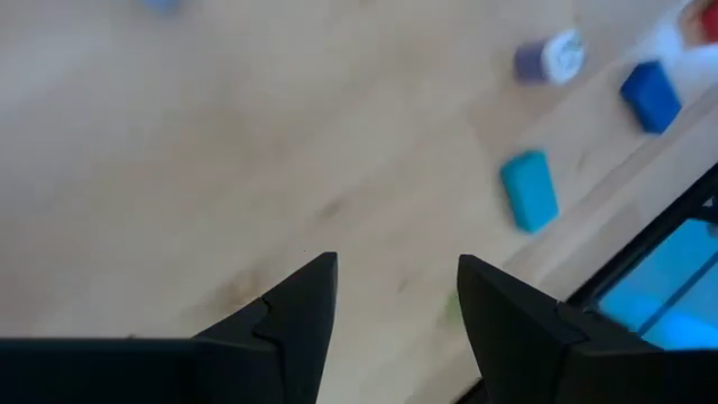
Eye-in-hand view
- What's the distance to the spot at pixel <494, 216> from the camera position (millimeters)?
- 305 millimeters.
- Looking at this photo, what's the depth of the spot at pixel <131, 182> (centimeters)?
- 20.3 centimeters.
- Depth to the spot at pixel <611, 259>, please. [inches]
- 15.0 inches.
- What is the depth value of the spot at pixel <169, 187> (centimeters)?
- 21.1 centimeters.
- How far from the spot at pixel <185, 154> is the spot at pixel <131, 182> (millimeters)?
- 33 millimeters.
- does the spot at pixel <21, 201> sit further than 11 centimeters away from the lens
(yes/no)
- Yes.
